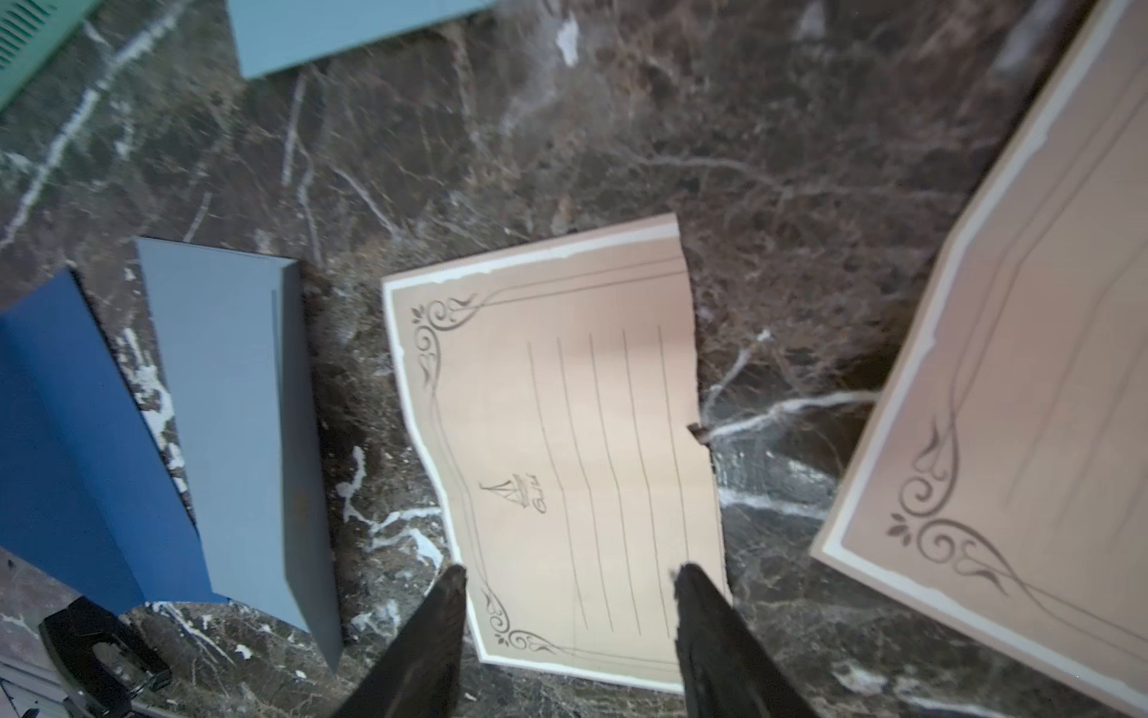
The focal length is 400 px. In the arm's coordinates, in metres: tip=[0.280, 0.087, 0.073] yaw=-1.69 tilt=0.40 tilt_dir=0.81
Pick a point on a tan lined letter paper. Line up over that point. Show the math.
Tan lined letter paper: pixel (559, 447)
Spot straight below the gripper: (625, 463)
Error right in the picture ≈ -0.027 m
Error up in the picture ≈ 0.002 m
Picture right, in the arm's axes = (cos(yaw), sin(yaw)) = (cos(-1.69), sin(-1.69)) = (-0.119, -0.993)
Picture up, in the arm's axes = (-sin(yaw), cos(yaw)) = (0.993, -0.119)
Move = error right × picture right + error up × picture up = -0.027 × (-0.119, -0.993) + 0.002 × (0.993, -0.119) = (0.005, 0.027) m
New position = tip + move = (0.280, 0.087) + (0.005, 0.027) = (0.285, 0.114) m
Distance to move = √(0.005² + 0.027²) = 0.027 m
Lined up to begin with (within 0.02 m)? 0.027 ≥ 0.02, so no
